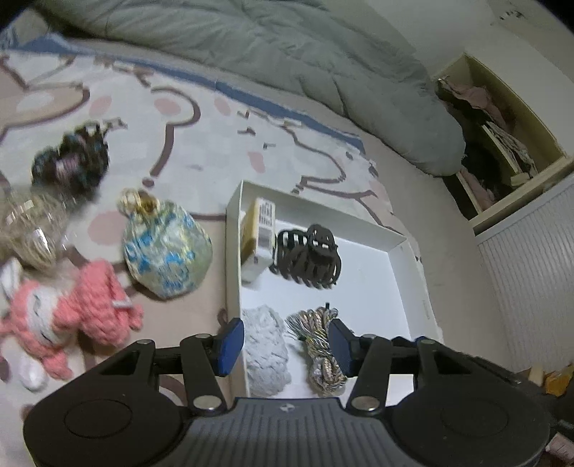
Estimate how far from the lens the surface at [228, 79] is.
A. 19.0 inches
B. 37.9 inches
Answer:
A
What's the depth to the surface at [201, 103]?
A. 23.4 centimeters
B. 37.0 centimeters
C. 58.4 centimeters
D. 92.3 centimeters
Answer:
B
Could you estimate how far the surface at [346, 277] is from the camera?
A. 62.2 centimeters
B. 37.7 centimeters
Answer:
B
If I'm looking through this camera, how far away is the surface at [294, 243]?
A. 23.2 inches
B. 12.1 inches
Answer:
B
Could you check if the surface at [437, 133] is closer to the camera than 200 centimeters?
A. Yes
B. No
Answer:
A
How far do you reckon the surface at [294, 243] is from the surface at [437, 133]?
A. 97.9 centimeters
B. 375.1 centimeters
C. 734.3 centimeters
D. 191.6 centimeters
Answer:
A
